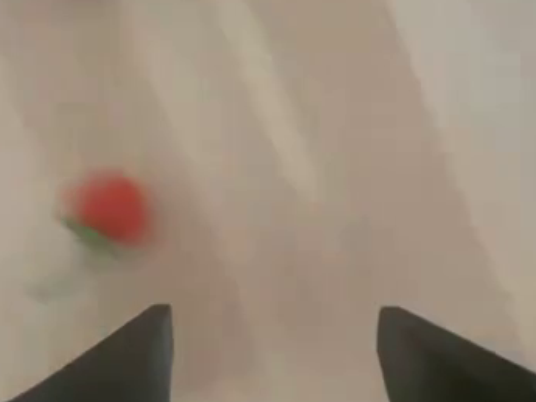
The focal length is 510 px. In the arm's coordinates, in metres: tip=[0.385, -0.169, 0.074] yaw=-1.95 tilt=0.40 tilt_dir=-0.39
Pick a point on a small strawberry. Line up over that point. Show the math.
Small strawberry: pixel (107, 207)
Spot straight below the gripper: (246, 315)
Offset right in the picture ≈ -0.054 m
Offset up in the picture ≈ 0.041 m
Picture right, in the arm's axes = (cos(yaw), sin(yaw)) = (cos(-1.95), sin(-1.95)) = (-0.370, -0.929)
Picture up, in the arm's axes = (-sin(yaw), cos(yaw)) = (0.929, -0.370)
Move = offset right * picture right + offset up * picture up = -0.054 * (-0.370, -0.929) + 0.041 * (0.929, -0.370) = (0.058, 0.035) m
Goal = tip + move = (0.385, -0.169) + (0.058, 0.035) = (0.443, -0.134) m
Distance to move = sqrt(0.058^2 + 0.035^2) = 0.068 m
Lined up to begin with (within 0.02 m)? 0.068 >= 0.02, so no
